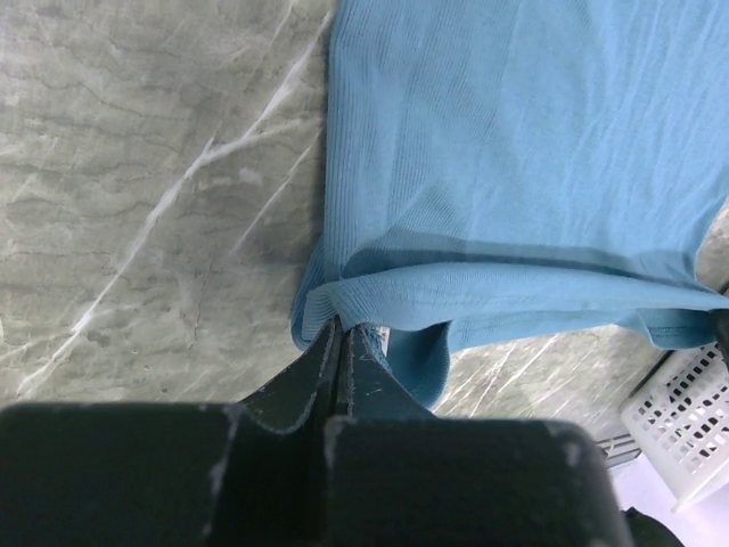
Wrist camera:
(1) Looking at this photo, what's the depth of the point at (108, 204)?
Solution: 136 mm.
(2) Nearer to camera: the point at (327, 186), or the point at (138, 141)?
Solution: The point at (138, 141).
(3) Please report the distance between the lens and the point at (171, 400).
Solution: 190 mm.
